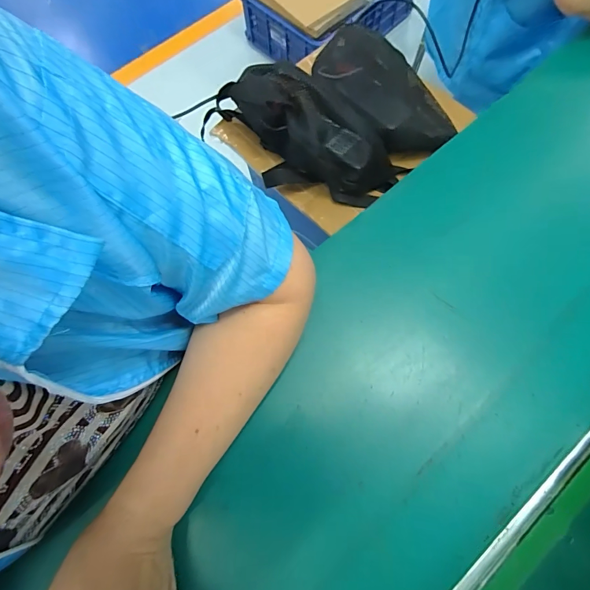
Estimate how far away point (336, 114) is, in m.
0.54
